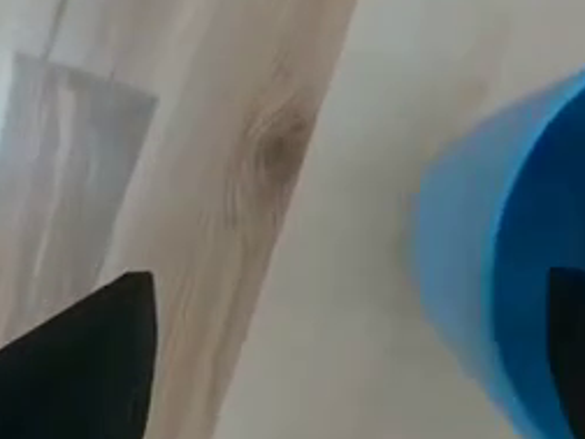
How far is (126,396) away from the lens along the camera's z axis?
0.092 meters

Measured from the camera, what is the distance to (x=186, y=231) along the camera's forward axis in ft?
0.695

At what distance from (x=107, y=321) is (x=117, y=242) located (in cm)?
12.7

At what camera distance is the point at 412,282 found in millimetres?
219

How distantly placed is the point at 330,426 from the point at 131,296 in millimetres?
135

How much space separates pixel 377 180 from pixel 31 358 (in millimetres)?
151

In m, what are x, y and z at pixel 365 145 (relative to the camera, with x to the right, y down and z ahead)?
(0.021, -0.021, 0.216)

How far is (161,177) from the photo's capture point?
0.690 ft

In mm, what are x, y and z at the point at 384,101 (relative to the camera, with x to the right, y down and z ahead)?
(26, -34, 216)

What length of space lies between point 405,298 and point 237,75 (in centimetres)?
8.0

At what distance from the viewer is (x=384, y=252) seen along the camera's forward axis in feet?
0.714

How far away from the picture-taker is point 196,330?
21.3cm

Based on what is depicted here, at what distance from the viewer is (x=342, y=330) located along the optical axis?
21.8cm

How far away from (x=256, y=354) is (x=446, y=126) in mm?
85

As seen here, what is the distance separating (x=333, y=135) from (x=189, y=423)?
91 mm

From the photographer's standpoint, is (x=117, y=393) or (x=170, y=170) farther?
(x=170, y=170)

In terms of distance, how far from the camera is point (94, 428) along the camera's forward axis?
0.267 ft

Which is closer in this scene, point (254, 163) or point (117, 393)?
point (117, 393)

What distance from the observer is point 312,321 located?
217 mm

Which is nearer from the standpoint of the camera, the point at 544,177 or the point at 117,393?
the point at 117,393

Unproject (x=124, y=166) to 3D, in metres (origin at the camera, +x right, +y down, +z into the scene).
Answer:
(-0.047, -0.015, 0.209)
